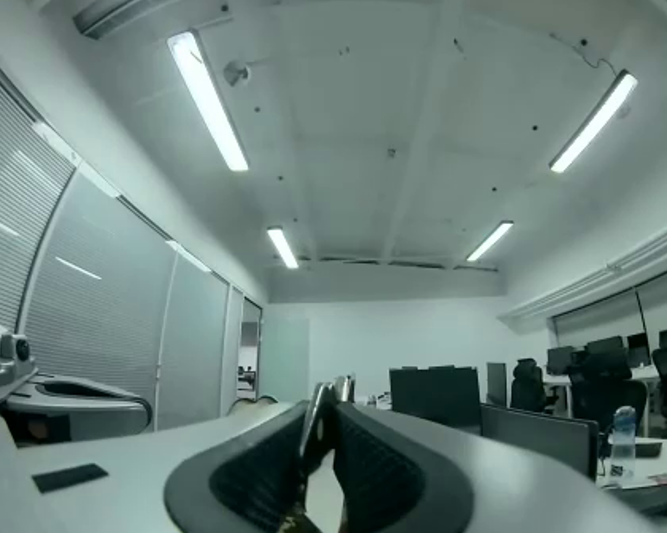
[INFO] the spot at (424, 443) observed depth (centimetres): 6
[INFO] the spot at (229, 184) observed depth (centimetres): 332
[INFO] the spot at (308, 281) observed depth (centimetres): 500
